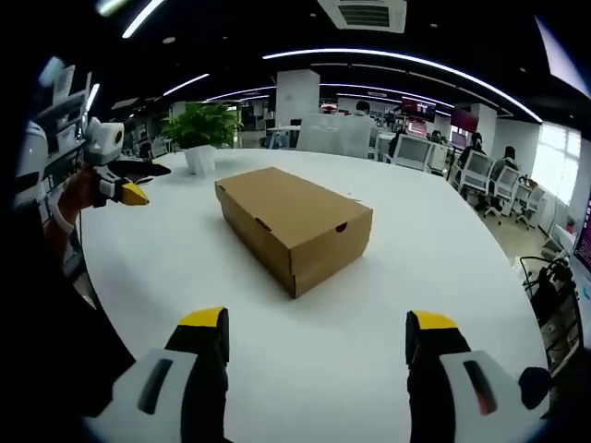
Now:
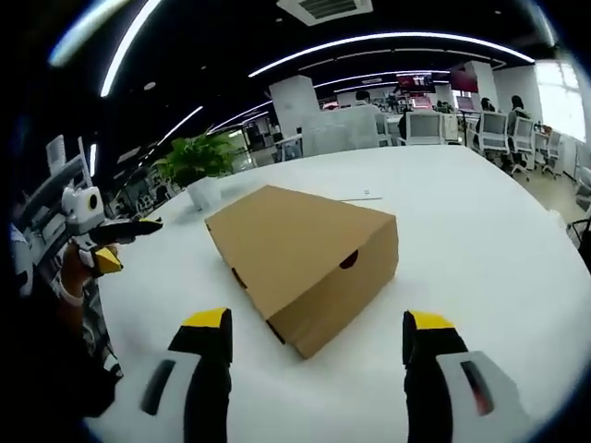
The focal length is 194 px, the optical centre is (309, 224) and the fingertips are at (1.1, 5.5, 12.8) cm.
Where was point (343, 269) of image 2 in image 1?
[337, 232]
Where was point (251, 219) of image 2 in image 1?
[264, 189]
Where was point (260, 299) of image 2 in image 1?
[283, 237]
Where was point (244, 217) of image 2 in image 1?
[257, 186]
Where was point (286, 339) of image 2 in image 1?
[284, 276]
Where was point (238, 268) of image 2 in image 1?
[261, 218]
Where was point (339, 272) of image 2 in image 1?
[333, 233]
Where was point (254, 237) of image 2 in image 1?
[270, 201]
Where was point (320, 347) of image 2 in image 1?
[305, 291]
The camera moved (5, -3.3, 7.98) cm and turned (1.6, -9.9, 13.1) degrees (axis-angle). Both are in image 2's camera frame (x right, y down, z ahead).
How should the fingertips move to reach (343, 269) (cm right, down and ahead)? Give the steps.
Same point in image 1: (337, 232)
Lens distortion: small
Without the rotation = (337, 232) rotated by (-1.6, 9.9, -13.1) degrees = (374, 227)
Parallax in y = 227 - 269 = -42 px
Pixels from centre = 227 - 224 = 3 px
Depth = (focal length * move down - pixels from centre * move ahead) / parallax = (194 * (-3.3) - 3 * 7.98) / (-42) = (-640.2 - 23.94) / (-42) = -664.14 / (-42) = 15.8 cm
Right of the camera = (x - centre x) * depth / focal length = (343 - 309) * 15.8 / 194 = 2.8 cm
Down from the camera = (y - centre y) * depth / focal length = (269 - 224) * 15.8 / 194 = 3.7 cm
From the fingertips = (right, down, depth) - fingertips = (2.8, 3.7, 15.8) - (1.1, 5.5, 12.8) = (1.7, -1.8, 3.0) cm
Between the fingers? no
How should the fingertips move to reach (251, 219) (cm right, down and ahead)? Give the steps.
Same point in image 1: (264, 189)
Lens distortion: small
Without the rotation = (264, 189) rotated by (-1.6, 9.9, -13.1) degrees = (292, 202)
Parallax in x = 292 - 251 = 41 px
Pixels from centre = 292 - 309 = -17 px
Depth = (focal length * move right - pixels from centre * move ahead) / parallax = (194 * 5 - (-17) * 7.98) / 41 = (970 - (-135.66)) / 41 = 1105.66 / 41 = 27.0 cm
Right of the camera ~ -8.3 cm
Down from the camera ~ -0.8 cm
From the fingertips = (right, down, depth) - fingertips = (-8.3, -0.8, 27.0) - (1.1, 5.5, 12.8) = (-9.4, -6.3, 14.2) cm
Between the fingers? no
